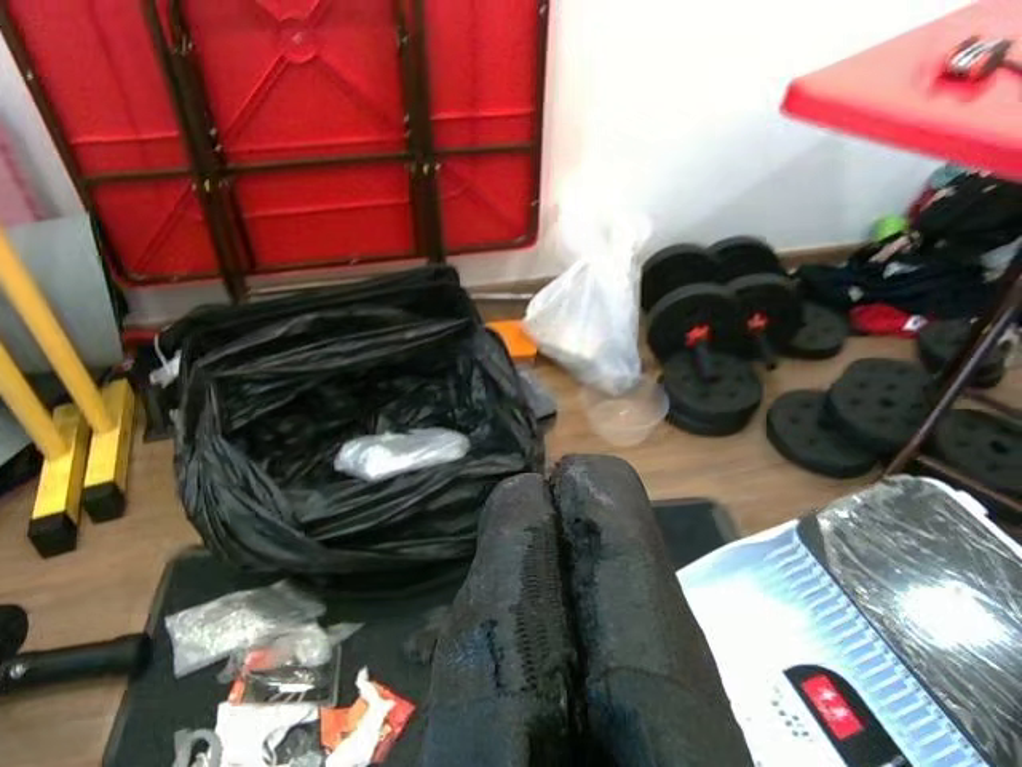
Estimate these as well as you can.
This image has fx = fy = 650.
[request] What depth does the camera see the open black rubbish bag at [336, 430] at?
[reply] Approximately 1.10 metres.
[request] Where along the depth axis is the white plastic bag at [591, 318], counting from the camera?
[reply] Close to 1.36 metres.
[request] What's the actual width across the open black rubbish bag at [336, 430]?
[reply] About 0.50 metres, judging by the image.
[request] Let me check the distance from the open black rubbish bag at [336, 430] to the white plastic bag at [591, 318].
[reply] Around 0.57 metres, point to point.
